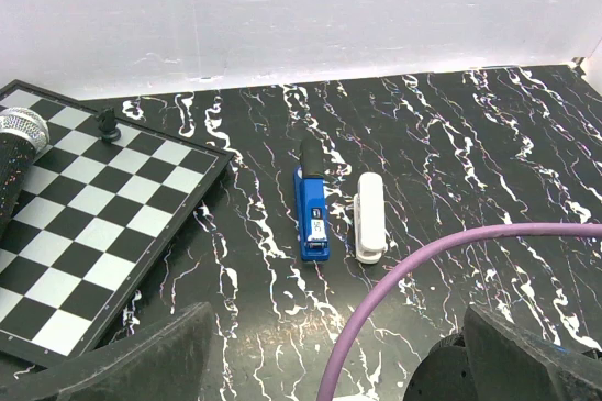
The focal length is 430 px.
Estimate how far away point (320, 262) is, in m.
0.499
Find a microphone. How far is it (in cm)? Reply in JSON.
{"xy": [17, 137], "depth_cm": 45.5}
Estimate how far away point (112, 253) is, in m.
0.440
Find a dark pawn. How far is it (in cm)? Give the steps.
Pixel: (108, 124)
Endpoints: (104, 111), (112, 142)
Apparent size = sqrt((112 - 104)^2 + (142 - 111)^2) = 32 px
Actual size ≈ 3.6 cm
Depth = focal length * actual size / apparent size = 430 * 3.6 / 32 = 48.4 cm
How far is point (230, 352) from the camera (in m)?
0.421
